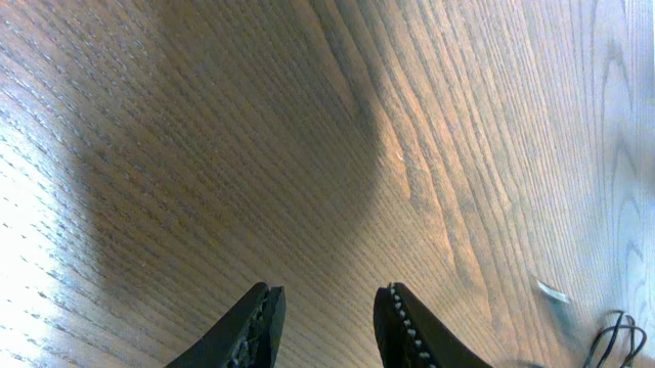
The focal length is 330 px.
Estimate depth: pixel (275,26). Use cm.
12.3
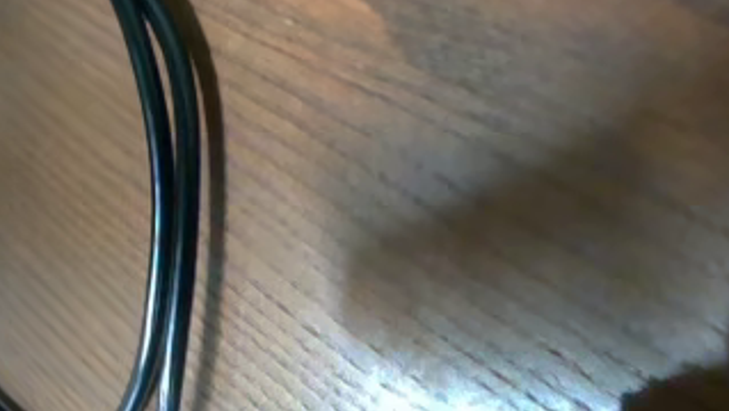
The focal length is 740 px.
Estimate depth: pixel (302,231). Use cm.
12.0
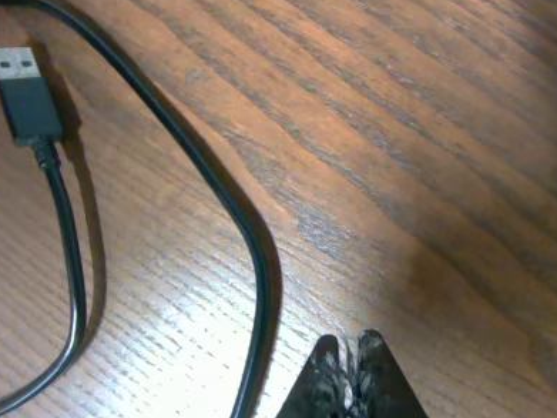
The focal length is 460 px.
Estimate depth: pixel (133,217). Use cm.
15.9
